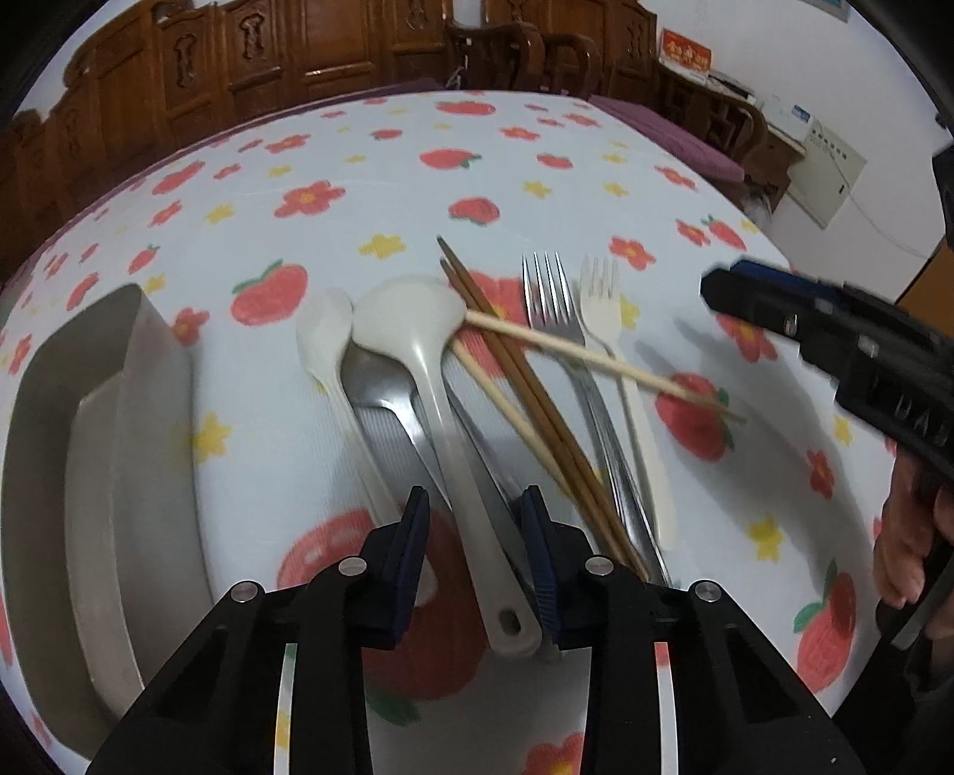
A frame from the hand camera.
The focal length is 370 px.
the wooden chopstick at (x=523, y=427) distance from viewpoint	14.9 centimetres.
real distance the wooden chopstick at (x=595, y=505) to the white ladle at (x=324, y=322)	14.0 centimetres.
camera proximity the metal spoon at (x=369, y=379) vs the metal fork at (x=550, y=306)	The metal spoon.
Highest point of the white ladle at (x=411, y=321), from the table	2.2 centimetres.
